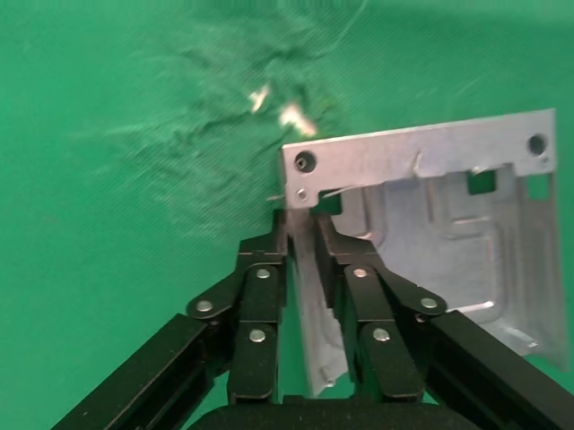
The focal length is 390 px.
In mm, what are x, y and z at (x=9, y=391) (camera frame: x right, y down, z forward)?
(-122, 77, 168)

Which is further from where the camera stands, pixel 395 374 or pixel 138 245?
pixel 138 245

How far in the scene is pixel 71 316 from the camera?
16.8 centimetres

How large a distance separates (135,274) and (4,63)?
100 mm

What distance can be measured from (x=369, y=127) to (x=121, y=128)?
106mm

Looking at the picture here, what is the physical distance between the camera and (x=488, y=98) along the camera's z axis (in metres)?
0.178

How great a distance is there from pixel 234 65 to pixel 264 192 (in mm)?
55

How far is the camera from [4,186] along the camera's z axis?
0.159 m

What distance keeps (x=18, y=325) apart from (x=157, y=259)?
6.6 centimetres

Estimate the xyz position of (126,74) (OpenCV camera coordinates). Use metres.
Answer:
(-0.066, -0.058, 0.161)

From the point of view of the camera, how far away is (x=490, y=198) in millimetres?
162

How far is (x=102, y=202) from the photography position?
0.165m

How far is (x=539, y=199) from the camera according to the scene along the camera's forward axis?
165 millimetres

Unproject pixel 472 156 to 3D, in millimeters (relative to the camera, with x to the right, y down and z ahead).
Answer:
(67, -21, 142)

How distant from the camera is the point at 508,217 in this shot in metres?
0.164

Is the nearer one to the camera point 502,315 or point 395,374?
point 395,374

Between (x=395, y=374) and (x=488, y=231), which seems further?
(x=488, y=231)

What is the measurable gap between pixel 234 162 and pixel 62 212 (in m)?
0.075

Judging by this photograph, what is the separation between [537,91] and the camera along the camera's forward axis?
18.1cm

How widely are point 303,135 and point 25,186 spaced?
0.119 meters

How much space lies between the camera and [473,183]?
0.531ft
